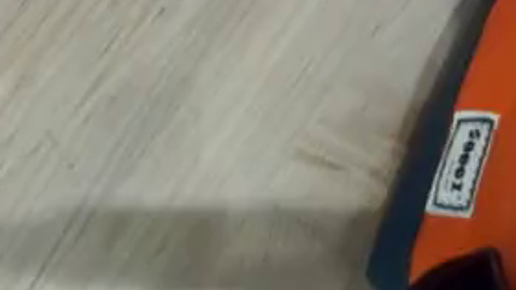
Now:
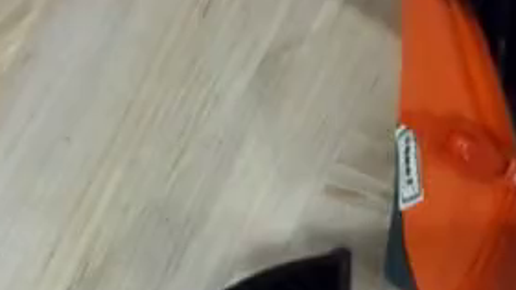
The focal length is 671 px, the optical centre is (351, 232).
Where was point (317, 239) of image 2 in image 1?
[283, 218]
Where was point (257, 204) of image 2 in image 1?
[205, 161]
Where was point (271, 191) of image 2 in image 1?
[227, 146]
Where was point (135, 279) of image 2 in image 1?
[13, 244]
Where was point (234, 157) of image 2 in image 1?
[180, 94]
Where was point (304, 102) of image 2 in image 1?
[283, 38]
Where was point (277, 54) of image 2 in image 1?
out of view
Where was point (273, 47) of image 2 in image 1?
out of view
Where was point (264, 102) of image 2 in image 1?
[228, 28]
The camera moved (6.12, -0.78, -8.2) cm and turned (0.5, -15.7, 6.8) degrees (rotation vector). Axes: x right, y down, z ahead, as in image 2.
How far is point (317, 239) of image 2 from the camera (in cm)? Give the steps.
In image 1: (283, 218)
Lens distortion: small
With the camera's turn undone = (283, 218) rotated by (-0.5, 15.7, -6.8) degrees = (467, 221)
Parallax in x = 467 - 317 = 150 px
Pixels from centre = 467 - 351 = 116 px
Depth = (focal length · move right - pixels from centre · move ahead) / parallax = (671 · 6.12 - 116 · (-8.2)) / 150 = (4106.52 - (-951.2)) / 150 = 5057.72 / 150 = 33.7 cm
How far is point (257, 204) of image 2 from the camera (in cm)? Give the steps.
In image 1: (205, 161)
Lens distortion: small
With the camera's turn undone = (205, 161) rotated by (-0.5, 15.7, -6.8) degrees = (384, 175)
Parallax in x = 384 - 257 = 127 px
Pixels from centre = 384 - 351 = 33 px
Depth = (focal length · move right - pixels from centre · move ahead) / parallax = (671 · 6.12 - 33 · (-8.2)) / 127 = (4106.52 - (-270.6)) / 127 = 4377.12 / 127 = 34.5 cm
